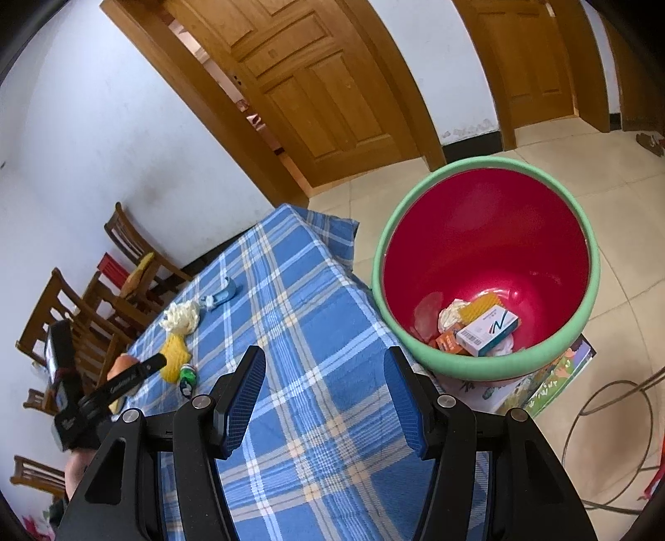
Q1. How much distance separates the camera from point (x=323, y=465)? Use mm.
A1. That's 144 millimetres.

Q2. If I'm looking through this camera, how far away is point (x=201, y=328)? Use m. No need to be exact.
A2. I'd say 0.33 metres.

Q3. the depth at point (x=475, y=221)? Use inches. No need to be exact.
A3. Its depth is about 12 inches.

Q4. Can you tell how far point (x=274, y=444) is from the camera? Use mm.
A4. Somewhere near 171 millimetres.

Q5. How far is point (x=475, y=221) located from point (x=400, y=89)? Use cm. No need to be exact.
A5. Best guess: 95 centimetres.

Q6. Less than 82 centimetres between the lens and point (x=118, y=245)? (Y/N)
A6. N.

